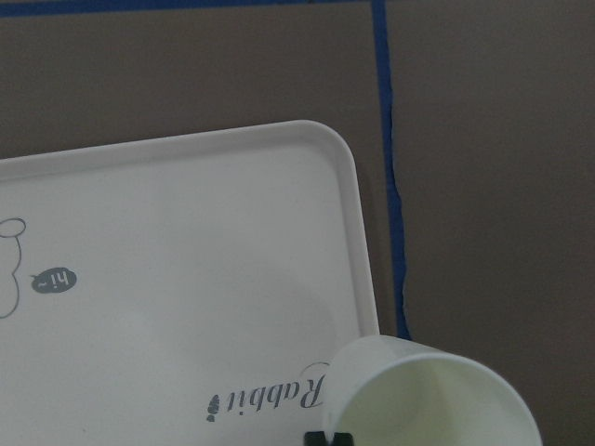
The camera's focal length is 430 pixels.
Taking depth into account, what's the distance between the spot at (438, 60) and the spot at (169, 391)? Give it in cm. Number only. 29.5
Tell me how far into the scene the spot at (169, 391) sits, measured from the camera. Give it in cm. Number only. 28.3
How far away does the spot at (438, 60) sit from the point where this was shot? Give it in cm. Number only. 31.2
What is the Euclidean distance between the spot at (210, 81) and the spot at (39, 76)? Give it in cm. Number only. 11.8
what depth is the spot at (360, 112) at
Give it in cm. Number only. 30.6
